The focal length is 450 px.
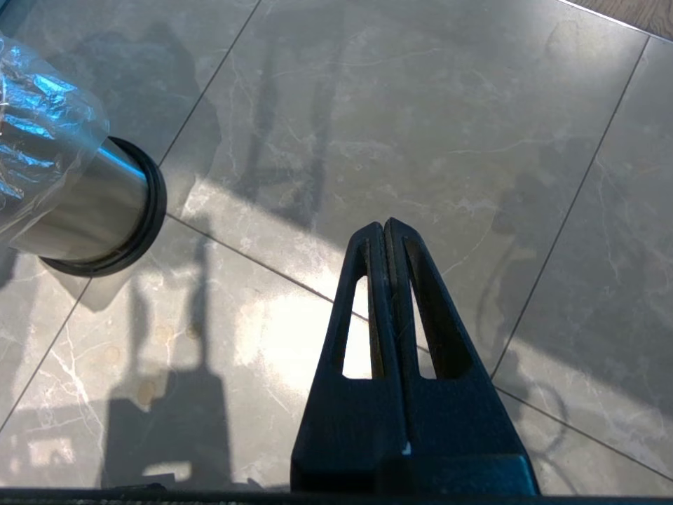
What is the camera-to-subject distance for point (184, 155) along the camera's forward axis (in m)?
0.711

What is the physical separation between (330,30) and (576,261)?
20.48 inches

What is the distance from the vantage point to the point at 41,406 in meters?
0.662

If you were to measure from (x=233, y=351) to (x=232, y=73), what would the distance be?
1.444 feet

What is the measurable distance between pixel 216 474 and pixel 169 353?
0.182 meters

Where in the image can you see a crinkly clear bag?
(17, 139)

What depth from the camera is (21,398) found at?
66.7cm

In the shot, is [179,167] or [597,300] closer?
[597,300]

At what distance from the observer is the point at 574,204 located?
2.070ft

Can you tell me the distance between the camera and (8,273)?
2.313ft

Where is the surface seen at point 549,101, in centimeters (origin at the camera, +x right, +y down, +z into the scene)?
(32.1, -22.7, 66.5)

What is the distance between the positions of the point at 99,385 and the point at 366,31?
67.9cm

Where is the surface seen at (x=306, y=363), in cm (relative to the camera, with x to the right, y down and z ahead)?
(-4.3, 15.7, 63.1)

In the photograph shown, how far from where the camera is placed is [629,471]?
56.1 cm

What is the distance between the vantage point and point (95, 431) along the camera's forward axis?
647mm

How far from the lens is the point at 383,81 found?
0.701 meters

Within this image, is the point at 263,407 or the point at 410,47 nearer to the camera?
the point at 263,407
